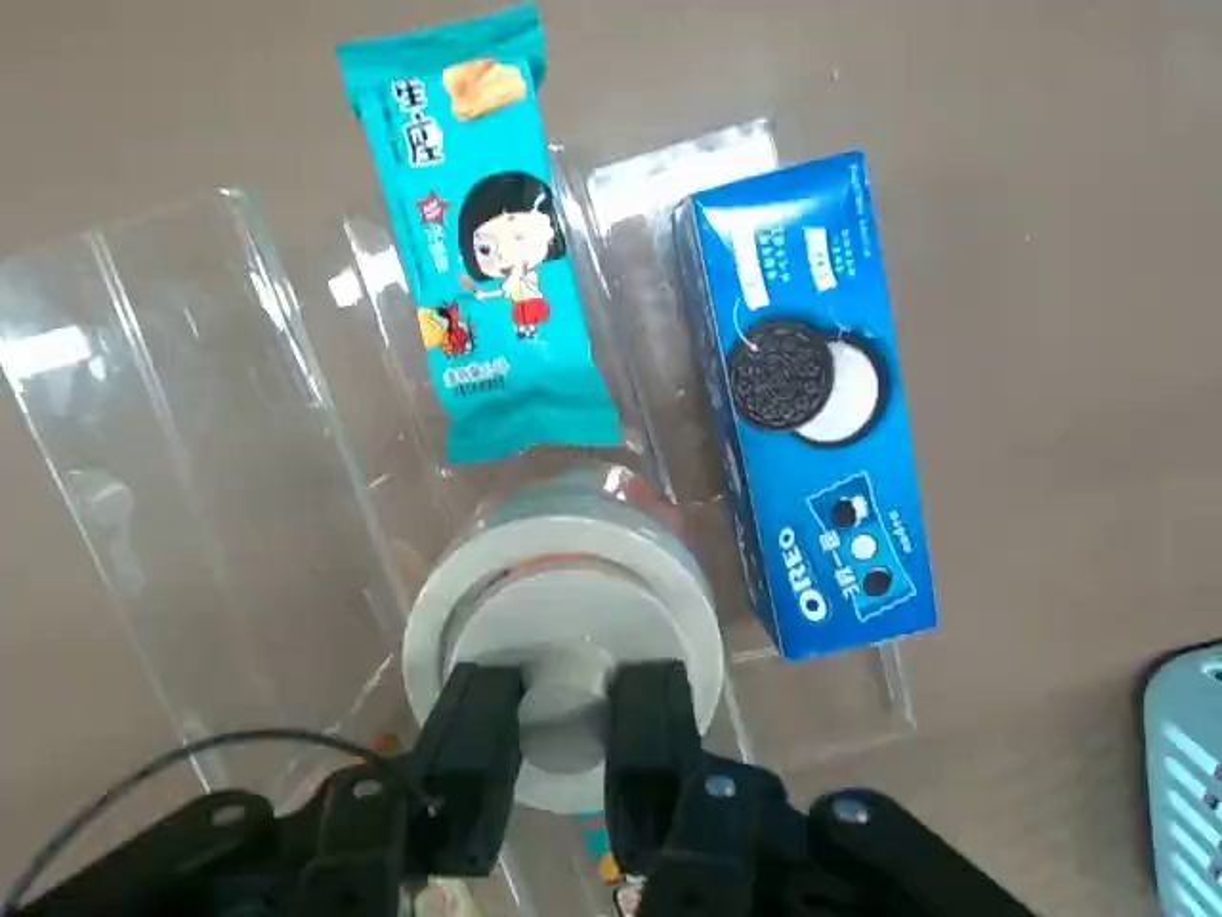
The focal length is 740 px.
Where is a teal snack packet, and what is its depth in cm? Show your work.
Location: (443, 100)
Edge pixels: (404, 261), (562, 227)
Span in the image = sqrt((562 - 404)**2 + (261 - 227)**2) = 162 px
Actual span ~ 4.5 cm
Distance from the camera = focal length * actual span / span in the image = 740 * 4.5 / 162 = 20.6 cm
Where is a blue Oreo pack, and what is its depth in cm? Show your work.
Location: (778, 249)
Edge pixels: (765, 175), (847, 646)
Span in the image = sqrt((847 - 765)**2 + (646 - 175)**2) = 478 px
Actual span ~ 17.2 cm
Distance from the camera = focal length * actual span / span in the image = 740 * 17.2 / 478 = 26.6 cm
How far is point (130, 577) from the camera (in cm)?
35.1
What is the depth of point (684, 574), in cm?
17.0
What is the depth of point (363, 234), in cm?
32.3
